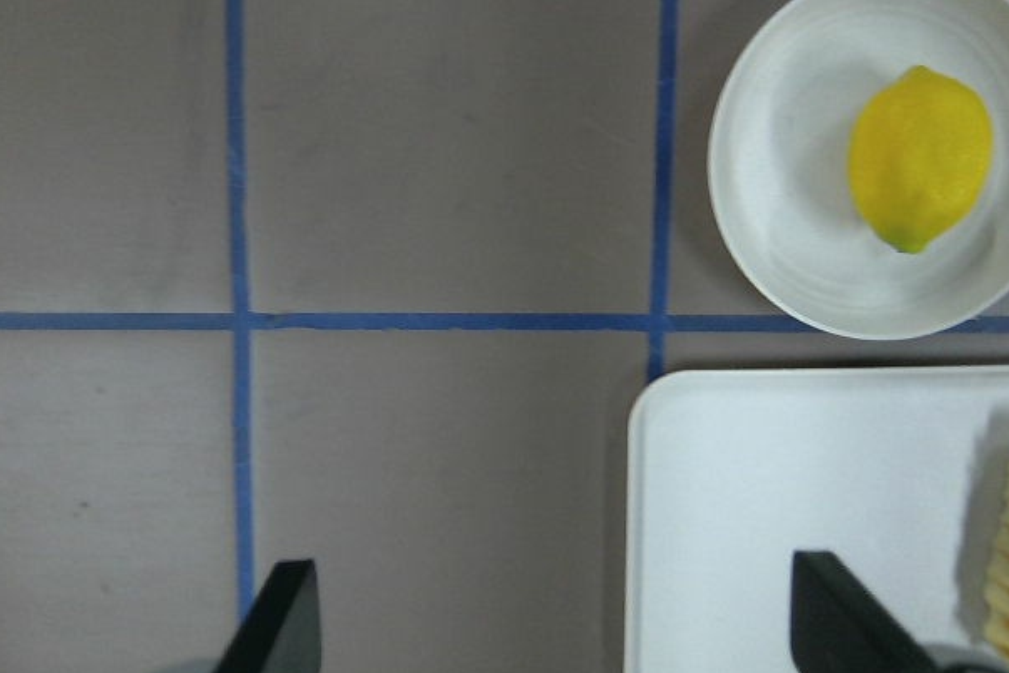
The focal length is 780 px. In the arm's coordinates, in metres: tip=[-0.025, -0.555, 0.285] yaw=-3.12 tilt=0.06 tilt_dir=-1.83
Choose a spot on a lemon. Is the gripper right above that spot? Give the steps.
Lemon: at (921, 141)
Going straight down, the gripper lands at: (506, 365)
Offset right in the image ≈ 0.206 m
Offset up in the image ≈ 0.116 m
Image right, in the arm's axes = (cos(yaw), sin(yaw)) = (cos(-3.12), sin(-3.12)) = (-1.000, -0.022)
Image up, in the arm's axes = (-sin(yaw), cos(yaw)) = (0.022, -1.000)
Move = offset right × image right + offset up × image up = 0.206 × (-1.000, -0.022) + 0.116 × (0.022, -1.000) = (-0.203, -0.121) m
Target = tip + move = (-0.025, -0.555) + (-0.203, -0.121) = (-0.228, -0.676) m
Length of the move = √((-0.203)² + (-0.121)²) = 0.236 m
Lined up (within 0.02 m)? 0.236 ≥ 0.02, so no
